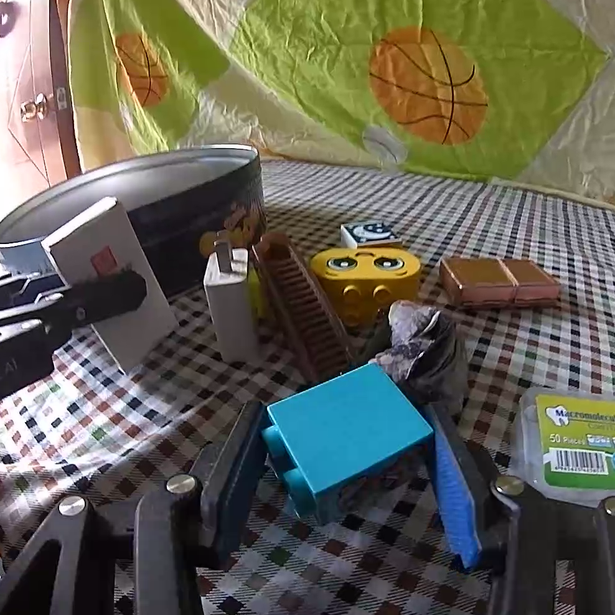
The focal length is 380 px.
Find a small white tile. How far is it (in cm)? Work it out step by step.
Pixel: (370, 232)
Edges: (340, 234), (395, 233)
Span in pixels = sqrt((395 - 340)**2 + (234 - 233)**2) = 55 px
Actual span ~ 3.7 cm
Distance from the camera = focal length * actual span / span in pixels = 380 * 3.7 / 55 = 25.6 cm
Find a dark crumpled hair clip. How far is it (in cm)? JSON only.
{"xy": [426, 344], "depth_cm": 15.0}
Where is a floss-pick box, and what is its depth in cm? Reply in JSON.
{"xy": [606, 444], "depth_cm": 10.9}
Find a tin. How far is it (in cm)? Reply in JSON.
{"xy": [189, 207], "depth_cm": 22.6}
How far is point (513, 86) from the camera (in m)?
0.38
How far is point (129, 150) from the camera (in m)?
0.66
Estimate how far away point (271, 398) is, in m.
0.17
